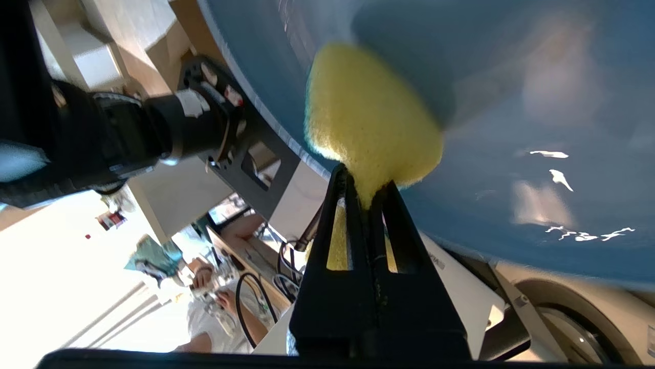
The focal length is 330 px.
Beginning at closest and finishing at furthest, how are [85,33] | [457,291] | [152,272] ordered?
[457,291] < [85,33] < [152,272]

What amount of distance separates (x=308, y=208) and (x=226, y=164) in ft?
0.489

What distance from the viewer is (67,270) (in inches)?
121.62

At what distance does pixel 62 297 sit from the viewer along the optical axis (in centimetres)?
313.1

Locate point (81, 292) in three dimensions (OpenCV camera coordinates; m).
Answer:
(-2.455, 1.051, 3.250)

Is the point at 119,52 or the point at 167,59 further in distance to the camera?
the point at 119,52

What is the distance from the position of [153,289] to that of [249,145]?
3.908 m

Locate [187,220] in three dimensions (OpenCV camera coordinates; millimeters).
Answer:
(-699, 164, 1624)

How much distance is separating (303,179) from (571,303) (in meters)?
1.014

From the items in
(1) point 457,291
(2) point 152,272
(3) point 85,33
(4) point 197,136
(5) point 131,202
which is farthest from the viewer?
(2) point 152,272

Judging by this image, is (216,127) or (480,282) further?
(216,127)

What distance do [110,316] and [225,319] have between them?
7.964 ft

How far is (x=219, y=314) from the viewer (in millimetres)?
1914

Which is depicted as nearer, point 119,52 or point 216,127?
point 216,127

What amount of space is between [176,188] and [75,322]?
110.91 inches

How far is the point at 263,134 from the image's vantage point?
0.422 m

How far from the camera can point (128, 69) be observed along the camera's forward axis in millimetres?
2675

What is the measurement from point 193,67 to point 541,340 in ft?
1.699

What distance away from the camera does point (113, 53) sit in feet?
8.428

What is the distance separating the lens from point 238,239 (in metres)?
1.890

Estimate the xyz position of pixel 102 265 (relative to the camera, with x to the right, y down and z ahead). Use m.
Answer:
(-2.287, 0.791, 3.311)

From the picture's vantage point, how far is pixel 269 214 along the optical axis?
456 mm

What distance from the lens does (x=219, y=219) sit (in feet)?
6.338
